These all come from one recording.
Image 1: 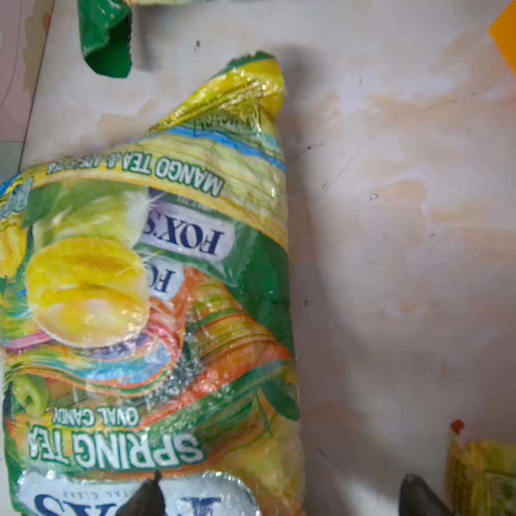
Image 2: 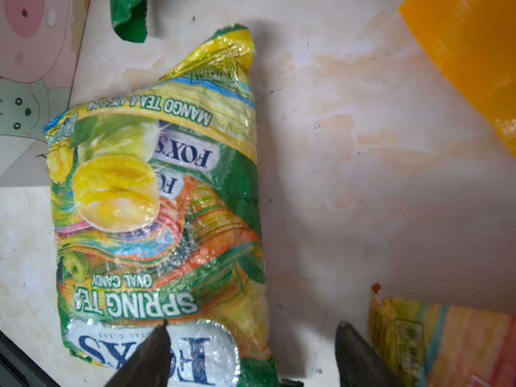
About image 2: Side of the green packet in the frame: left.
